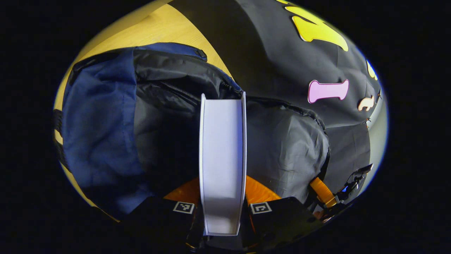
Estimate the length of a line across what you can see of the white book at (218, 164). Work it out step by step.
Physical size ~ 3.9 cm
Edges: (199, 164), (246, 164)
Size in the image = 246 - 199 = 47 px
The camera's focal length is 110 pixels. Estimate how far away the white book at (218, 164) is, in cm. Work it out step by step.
Depth = focal length * physical size / size in the image = 110 * 3.9 / 47 = 9.1 cm
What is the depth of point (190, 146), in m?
0.15
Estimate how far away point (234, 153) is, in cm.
9.0
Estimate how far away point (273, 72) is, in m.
0.35
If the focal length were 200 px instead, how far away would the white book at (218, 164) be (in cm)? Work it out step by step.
Depth = focal length * physical size / size in the image = 200 * 3.9 / 47 = 16.6 cm
